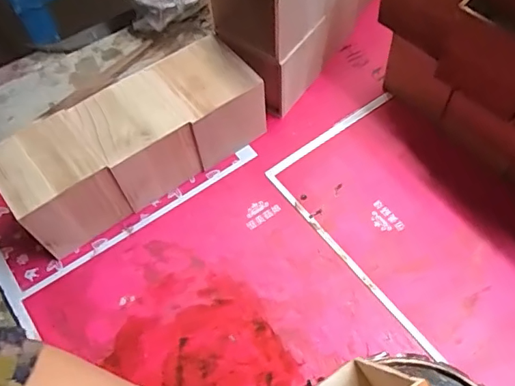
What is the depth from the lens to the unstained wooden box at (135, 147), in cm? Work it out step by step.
Opposite edges: (112, 84), (179, 186)
True size across the line of sight ≈ 18.2 cm
Size in pixels = sqrt((179 - 112)^2 + (186 - 84)^2) = 122 px
Focal length ≈ 490 px
Distance from the camera = focal length * true size / size in pixels = 490 * 18.2 / 122 = 73.1 cm
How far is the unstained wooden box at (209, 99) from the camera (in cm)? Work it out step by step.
Opposite edges: (190, 43), (243, 146)
True size across the line of sight ≈ 18.4 cm
Size in pixels = sqrt((243 - 190)^2 + (146 - 43)^2) = 116 px
Distance from the camera = focal length * true size / size in pixels = 490 * 18.4 / 116 = 77.7 cm
